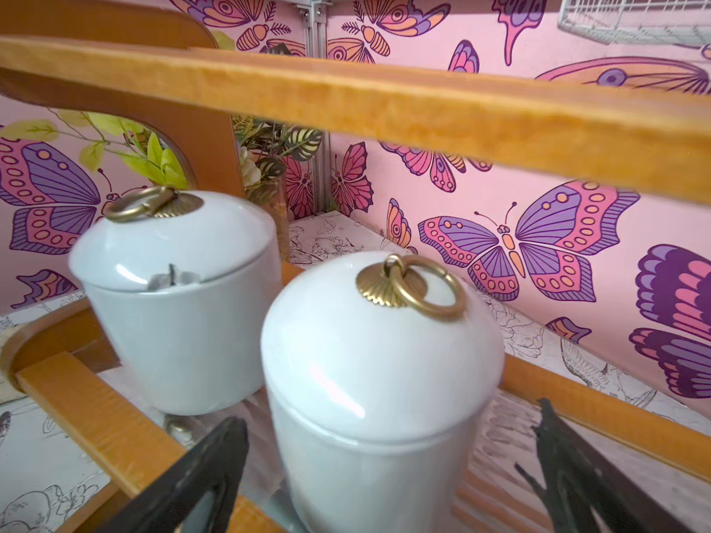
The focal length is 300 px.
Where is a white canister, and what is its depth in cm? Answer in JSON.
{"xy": [383, 377], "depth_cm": 7.4}
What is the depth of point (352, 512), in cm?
8.5
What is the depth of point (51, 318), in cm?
16.0
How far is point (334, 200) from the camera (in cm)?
74.9
